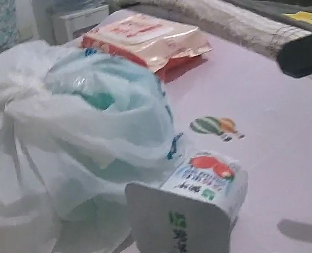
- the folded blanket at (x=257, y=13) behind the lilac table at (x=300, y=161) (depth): 23 cm
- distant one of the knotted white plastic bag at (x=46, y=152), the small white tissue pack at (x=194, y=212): The knotted white plastic bag
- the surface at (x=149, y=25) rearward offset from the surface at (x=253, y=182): 22 cm
